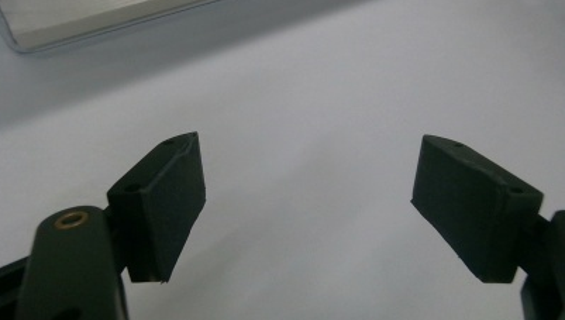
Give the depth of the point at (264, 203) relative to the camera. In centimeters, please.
15.9 centimeters
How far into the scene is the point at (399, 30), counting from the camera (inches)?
9.6 inches
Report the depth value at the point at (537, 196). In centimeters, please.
7.1 centimeters
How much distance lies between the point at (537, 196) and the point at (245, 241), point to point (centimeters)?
11.5 centimeters
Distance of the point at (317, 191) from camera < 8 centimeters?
no
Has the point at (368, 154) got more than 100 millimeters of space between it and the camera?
yes
